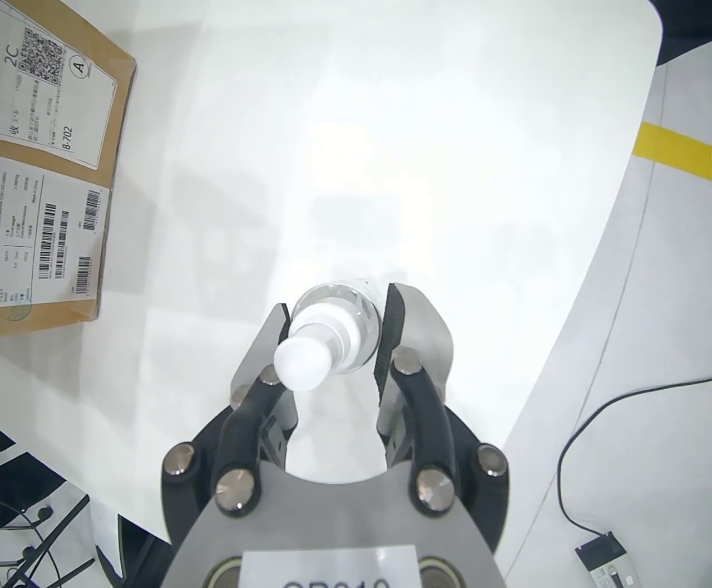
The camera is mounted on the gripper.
Quick one: depth of point [381, 263]? (in centimeters)
19.2cm.
Camera-to-white cap at [327, 333] range? (in centimeters)
8.2cm.
How far is it from the white cap at [327, 333] over to point [521, 353]? (in centimeters)
16.8cm.
